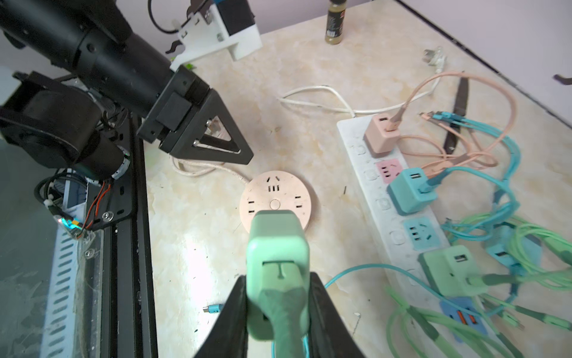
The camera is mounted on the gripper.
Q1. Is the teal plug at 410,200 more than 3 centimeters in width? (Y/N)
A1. Y

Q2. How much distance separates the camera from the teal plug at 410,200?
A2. 23.4 centimeters

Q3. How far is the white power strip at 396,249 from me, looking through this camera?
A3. 24.4 centimeters

